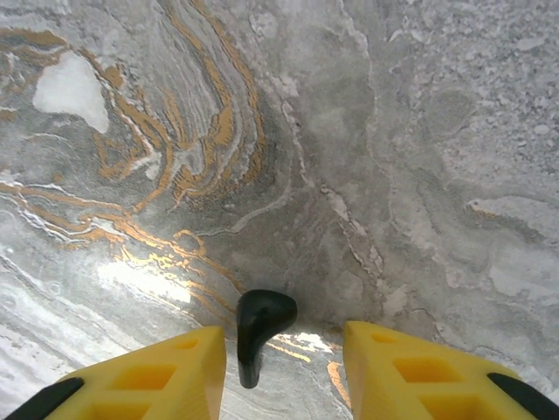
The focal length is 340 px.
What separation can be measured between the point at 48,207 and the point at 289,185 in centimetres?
7.0

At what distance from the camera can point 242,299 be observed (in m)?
0.10

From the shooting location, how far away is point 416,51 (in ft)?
0.27

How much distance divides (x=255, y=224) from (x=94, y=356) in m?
0.07

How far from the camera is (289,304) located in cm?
9.4

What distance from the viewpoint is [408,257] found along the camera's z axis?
0.09 metres

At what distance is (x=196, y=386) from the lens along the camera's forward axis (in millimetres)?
66

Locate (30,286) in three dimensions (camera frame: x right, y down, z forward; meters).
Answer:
(-0.077, 0.023, 0.103)

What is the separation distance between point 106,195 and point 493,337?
0.12 m

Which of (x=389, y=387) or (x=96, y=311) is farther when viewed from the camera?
(x=96, y=311)

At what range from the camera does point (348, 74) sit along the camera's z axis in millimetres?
84

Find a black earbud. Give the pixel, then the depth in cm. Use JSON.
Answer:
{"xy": [263, 318], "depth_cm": 9.0}

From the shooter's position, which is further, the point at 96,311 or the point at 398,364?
the point at 96,311

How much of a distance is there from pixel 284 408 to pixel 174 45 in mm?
109

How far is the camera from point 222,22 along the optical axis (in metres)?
0.08

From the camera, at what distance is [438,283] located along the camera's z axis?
9.4 cm

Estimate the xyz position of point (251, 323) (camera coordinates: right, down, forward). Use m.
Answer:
(-0.008, 0.029, 0.089)
